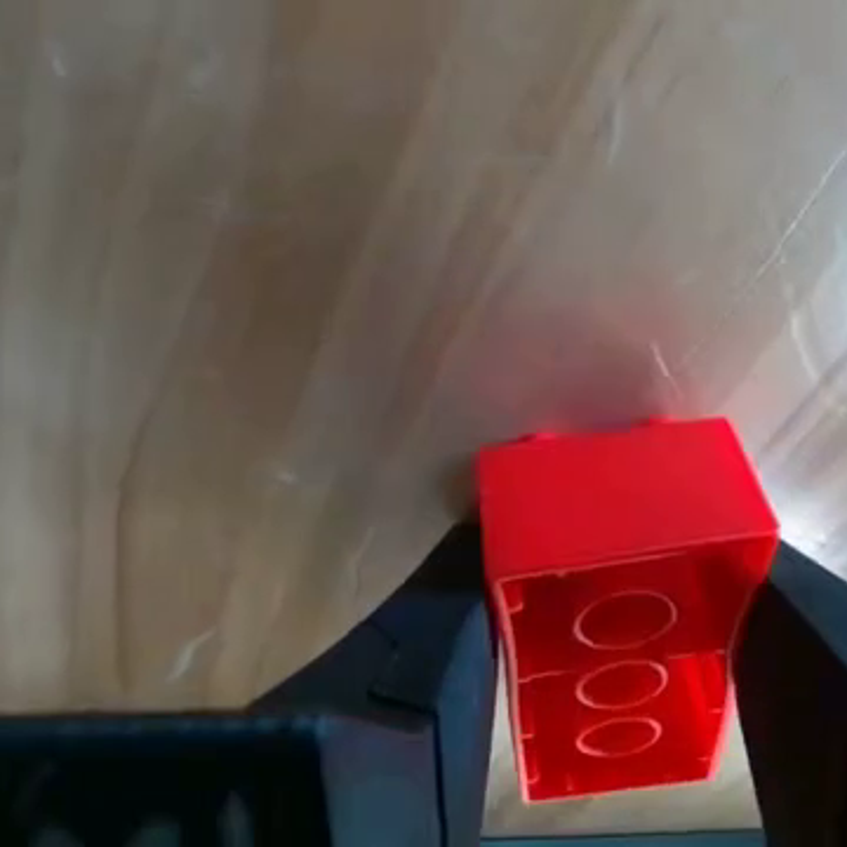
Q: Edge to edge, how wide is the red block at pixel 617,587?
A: 2.9 centimeters.
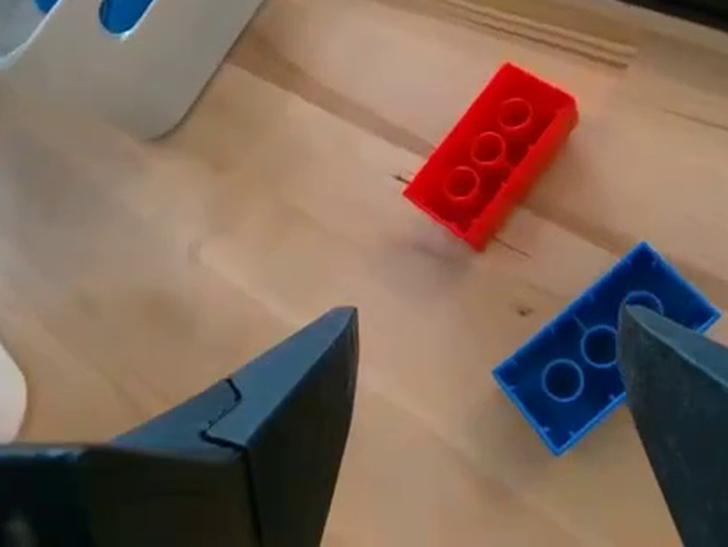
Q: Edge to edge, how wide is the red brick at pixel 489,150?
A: 3.6 centimeters.
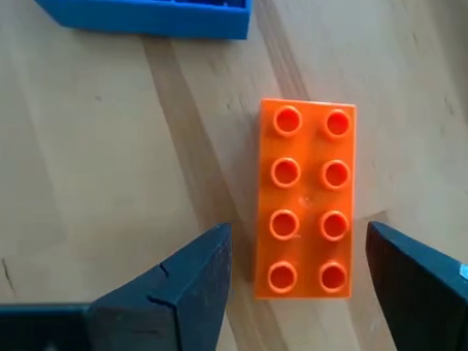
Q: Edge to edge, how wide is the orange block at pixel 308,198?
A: 3.1 centimeters.
